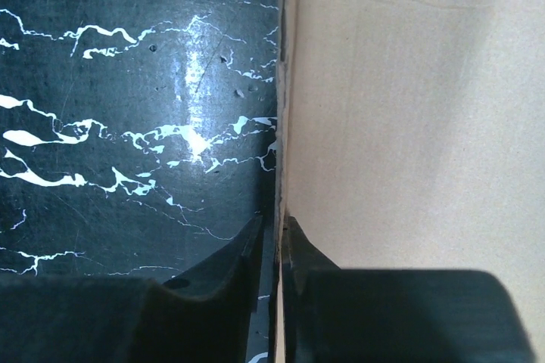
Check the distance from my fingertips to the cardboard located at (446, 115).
8.8 cm

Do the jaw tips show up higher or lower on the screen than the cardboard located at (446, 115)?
lower

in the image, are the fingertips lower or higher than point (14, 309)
higher

